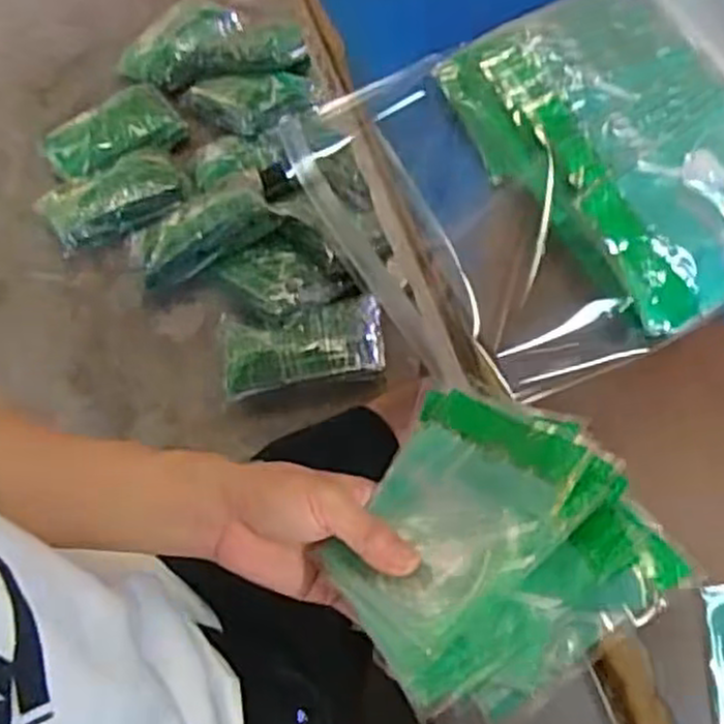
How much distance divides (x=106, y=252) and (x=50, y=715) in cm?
125.8

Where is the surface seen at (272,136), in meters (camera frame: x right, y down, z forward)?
(-0.176, -0.444, 1.522)

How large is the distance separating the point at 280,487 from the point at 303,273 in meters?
0.945

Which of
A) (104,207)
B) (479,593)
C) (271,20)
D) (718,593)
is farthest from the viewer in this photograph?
(271,20)

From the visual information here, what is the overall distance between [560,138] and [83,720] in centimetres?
44.7

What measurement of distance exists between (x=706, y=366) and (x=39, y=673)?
16.38 inches

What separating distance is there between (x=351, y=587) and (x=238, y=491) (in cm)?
8.7

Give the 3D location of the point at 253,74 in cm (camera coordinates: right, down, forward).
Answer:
(-22.2, -59.0, 159.3)

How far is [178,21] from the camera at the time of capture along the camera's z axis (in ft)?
5.795

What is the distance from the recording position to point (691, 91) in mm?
531

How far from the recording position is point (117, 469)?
0.457m

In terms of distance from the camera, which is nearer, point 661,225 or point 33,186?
point 661,225

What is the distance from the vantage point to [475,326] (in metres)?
0.522

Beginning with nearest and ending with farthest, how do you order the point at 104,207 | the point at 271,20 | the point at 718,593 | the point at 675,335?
the point at 718,593 < the point at 675,335 < the point at 104,207 < the point at 271,20

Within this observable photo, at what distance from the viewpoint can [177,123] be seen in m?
1.625

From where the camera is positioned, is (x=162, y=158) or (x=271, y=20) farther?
(x=271, y=20)

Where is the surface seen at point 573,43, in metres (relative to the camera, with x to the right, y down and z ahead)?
(0.152, -0.229, 0.558)

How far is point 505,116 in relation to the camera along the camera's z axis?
0.563 m

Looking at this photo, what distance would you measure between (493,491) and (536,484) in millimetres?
24

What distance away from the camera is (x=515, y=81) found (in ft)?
1.852

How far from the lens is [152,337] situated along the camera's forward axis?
140.7 cm

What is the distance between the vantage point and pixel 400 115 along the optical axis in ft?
2.042

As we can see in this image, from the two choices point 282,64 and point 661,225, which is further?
point 282,64
